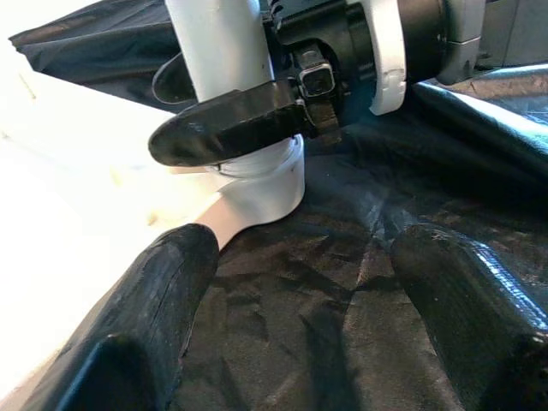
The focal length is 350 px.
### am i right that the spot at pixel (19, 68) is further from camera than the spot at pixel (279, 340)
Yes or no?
yes

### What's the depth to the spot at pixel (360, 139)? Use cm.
23.3

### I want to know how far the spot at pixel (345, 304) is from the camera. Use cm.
15.6

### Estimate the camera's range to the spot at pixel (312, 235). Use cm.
18.6

